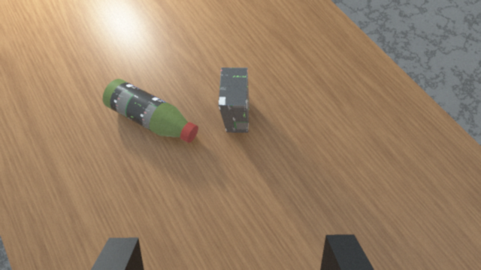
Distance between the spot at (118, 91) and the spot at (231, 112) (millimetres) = 188 mm
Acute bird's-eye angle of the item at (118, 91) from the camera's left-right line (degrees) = 29 degrees
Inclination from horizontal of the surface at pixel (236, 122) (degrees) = 90 degrees
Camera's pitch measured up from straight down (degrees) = 19 degrees
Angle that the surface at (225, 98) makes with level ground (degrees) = 0 degrees
